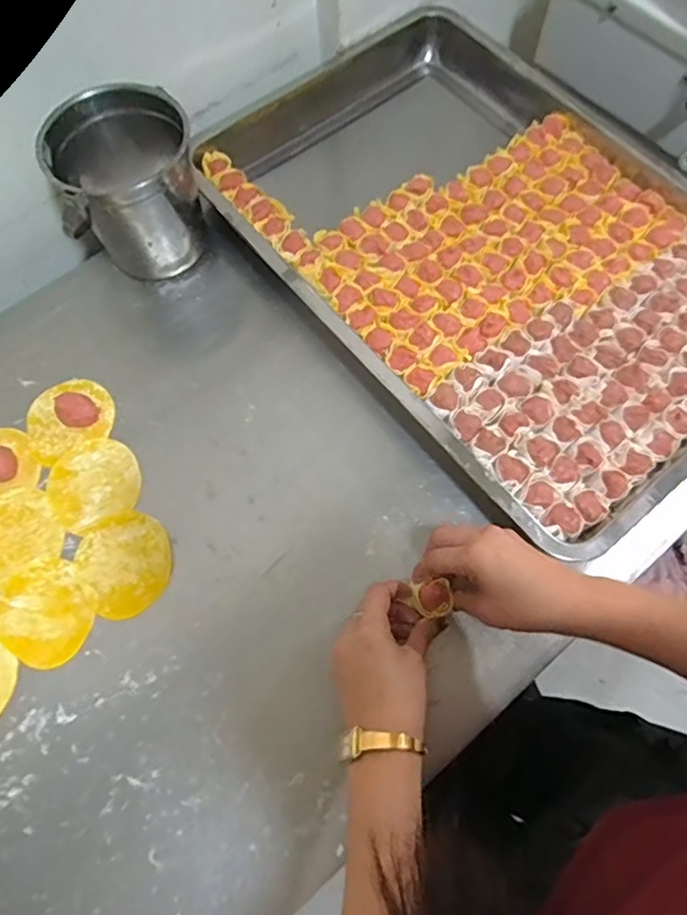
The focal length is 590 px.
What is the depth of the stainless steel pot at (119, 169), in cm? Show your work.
Endpoints: (135, 84), (135, 280)
Actual span ≈ 19.6 cm
Apparent span = 280 - 84 = 196 px
Depth = focal length · actual span / apparent span = 590 · 19.6 / 196 = 59.0 cm
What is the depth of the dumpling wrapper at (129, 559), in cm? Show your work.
Endpoints: (79, 582), (168, 536)
Actual span ≈ 8.7 cm
Apparent span = √((168 - 79)² + (582 - 536)²) = 100 px
Depth = focal length · actual span / apparent span = 590 · 8.7 / 100 = 51.3 cm
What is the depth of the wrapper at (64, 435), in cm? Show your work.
Endpoints: (30, 438), (111, 396)
Actual span ≈ 8.7 cm
Apparent span = √((111 - 30)² + (438 - 396)²) = 91 px
Depth = focal length · actual span / apparent span = 590 · 8.7 / 91 = 56.4 cm
